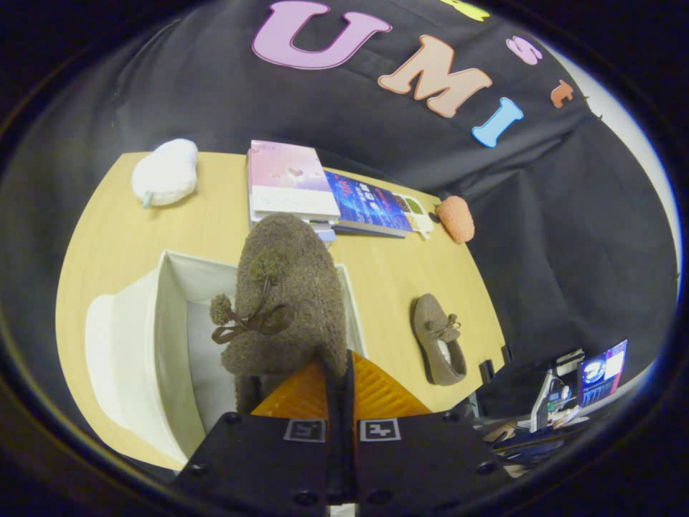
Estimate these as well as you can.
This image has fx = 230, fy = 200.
what depth is the spot at (403, 282) at
Answer:
approx. 553 mm
Camera distance of the spot at (278, 192)?
Answer:
approx. 388 mm
Does the spot at (367, 105) appear deeper in the image than the spot at (391, 401)?
Answer:
yes
Please report the distance between the lens and the spot at (215, 200).
Answer:
approx. 426 mm
